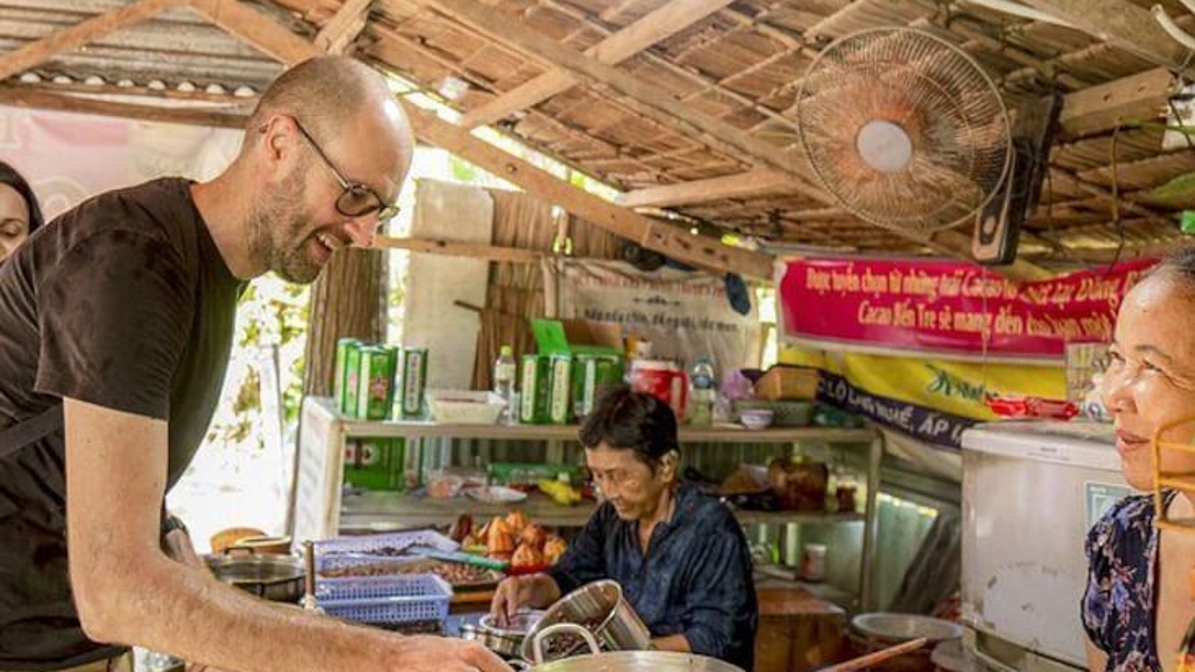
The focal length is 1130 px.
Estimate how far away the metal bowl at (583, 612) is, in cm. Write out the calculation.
Edges: (521, 647), (649, 632)
Actual size ≈ 28.7 cm
Apparent size = √((649 - 521)² + (647 - 632)²) = 129 px
Distance from the camera = focal length · actual size / apparent size = 1130 · 28.7 / 129 = 251.4 cm
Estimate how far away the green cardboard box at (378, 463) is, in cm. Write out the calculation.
Edges: (344, 463), (405, 463)
Actual size ≈ 33.9 cm
Apparent size = 405 - 344 = 61 px
Distance from the camera = focal length · actual size / apparent size = 1130 · 33.9 / 61 = 628.0 cm
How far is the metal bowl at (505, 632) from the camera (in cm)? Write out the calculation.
Edges: (477, 621), (538, 621)
Actual size ≈ 15.7 cm
Apparent size = 538 - 477 = 61 px
Distance from the camera = focal length · actual size / apparent size = 1130 · 15.7 / 61 = 290.8 cm
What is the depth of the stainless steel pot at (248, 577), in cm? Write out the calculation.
Edges: (209, 570), (304, 574)
Actual size ≈ 29.1 cm
Apparent size = √((304 - 209)² + (574 - 570)²) = 95 px
Distance from the camera = focal length · actual size / apparent size = 1130 · 29.1 / 95 = 346.1 cm
